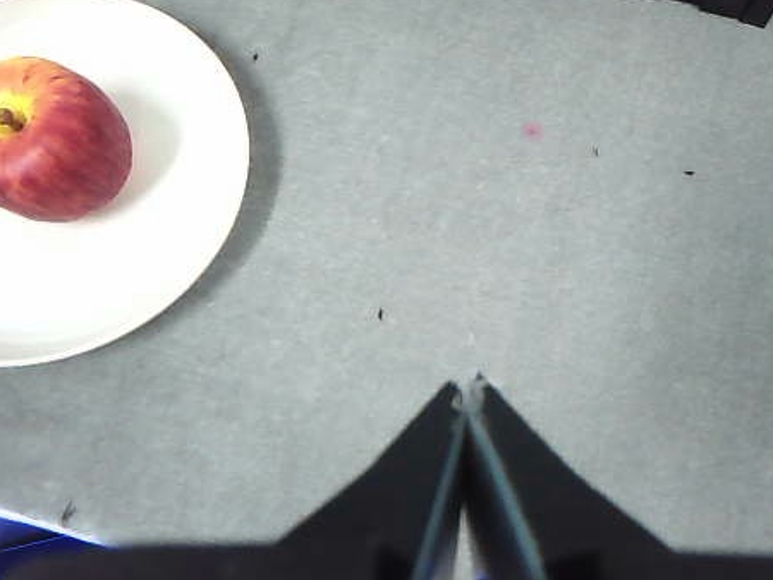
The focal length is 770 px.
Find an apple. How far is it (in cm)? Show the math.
Pixel: (40, 145)
Edges: (7, 208), (75, 73)
Size in the image = sqrt((75 - 7)^2 + (208 - 73)^2) = 151 px
True size ≈ 6.6 cm
Distance from the camera = focal length * true size / size in the image = 770 * 6.6 / 151 = 33.7 cm
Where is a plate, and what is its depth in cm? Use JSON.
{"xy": [18, 290], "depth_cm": 36.8}
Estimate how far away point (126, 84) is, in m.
0.41
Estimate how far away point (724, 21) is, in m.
0.46
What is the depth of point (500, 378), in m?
0.38
